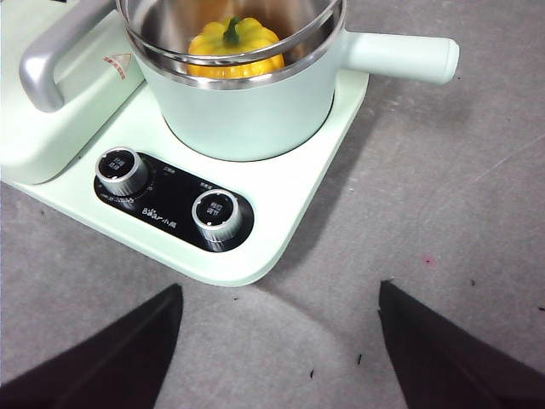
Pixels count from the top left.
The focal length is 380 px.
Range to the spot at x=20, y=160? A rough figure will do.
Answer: 11 in
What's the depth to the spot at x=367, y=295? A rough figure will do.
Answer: 12 in
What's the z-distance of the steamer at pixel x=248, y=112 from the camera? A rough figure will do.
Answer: 10 in
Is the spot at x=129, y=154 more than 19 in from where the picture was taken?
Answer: No
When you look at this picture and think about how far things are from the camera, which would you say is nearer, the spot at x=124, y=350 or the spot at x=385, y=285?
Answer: The spot at x=124, y=350
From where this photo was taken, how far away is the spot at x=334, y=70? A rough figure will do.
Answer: 11 in
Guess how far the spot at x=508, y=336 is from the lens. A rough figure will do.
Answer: 11 in
